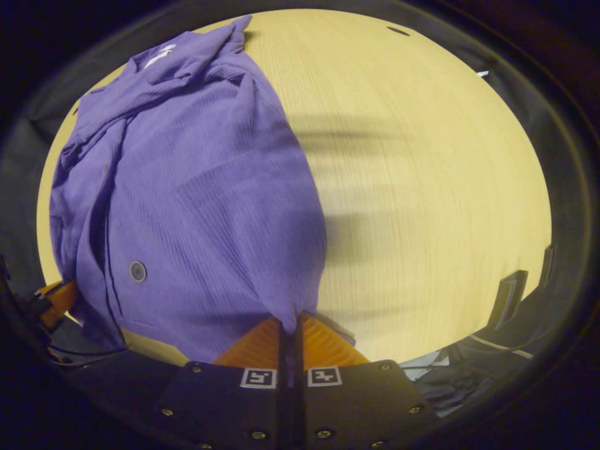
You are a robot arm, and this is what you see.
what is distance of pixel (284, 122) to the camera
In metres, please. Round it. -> About 0.13 m
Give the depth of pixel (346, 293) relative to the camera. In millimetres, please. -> About 134 mm
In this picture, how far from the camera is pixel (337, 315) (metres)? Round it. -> About 0.13 m
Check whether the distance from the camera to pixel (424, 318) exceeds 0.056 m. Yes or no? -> Yes
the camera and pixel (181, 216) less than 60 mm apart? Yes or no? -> No
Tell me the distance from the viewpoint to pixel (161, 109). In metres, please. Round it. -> About 0.13 m
